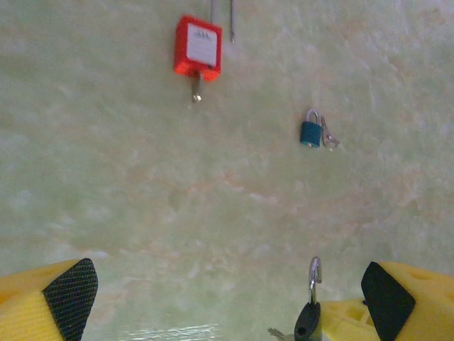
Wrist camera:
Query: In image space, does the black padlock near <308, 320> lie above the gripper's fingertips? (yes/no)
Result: No.
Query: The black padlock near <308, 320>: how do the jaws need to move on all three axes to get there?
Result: 5.3 centimetres to the right, 10.5 centimetres down and 4.4 centimetres forward in the hand's frame.
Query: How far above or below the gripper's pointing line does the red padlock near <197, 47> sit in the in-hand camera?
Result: 4.8 centimetres up relative to the gripper axis.
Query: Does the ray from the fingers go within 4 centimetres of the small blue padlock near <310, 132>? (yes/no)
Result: no
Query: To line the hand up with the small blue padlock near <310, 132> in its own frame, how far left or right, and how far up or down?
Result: To line the gripper up with the small blue padlock near <310, 132> in its own frame, it should move 8.8 centimetres to the right and 4.2 centimetres down.
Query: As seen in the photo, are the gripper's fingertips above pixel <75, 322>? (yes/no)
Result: Yes.
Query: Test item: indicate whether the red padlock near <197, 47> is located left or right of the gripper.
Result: Left for the red padlock near <197, 47>.
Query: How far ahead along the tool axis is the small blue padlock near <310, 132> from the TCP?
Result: Around 22.5 centimetres forward.
